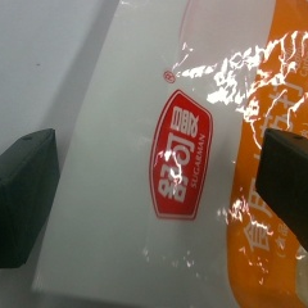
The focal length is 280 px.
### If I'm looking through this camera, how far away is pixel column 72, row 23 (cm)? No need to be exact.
11 cm

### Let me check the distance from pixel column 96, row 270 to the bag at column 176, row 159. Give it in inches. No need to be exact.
2 in

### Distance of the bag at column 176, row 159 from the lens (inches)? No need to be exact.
4 in

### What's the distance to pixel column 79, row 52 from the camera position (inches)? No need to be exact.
4 in

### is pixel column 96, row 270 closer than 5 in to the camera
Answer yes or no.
yes

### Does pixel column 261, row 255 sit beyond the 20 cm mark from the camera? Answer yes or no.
no

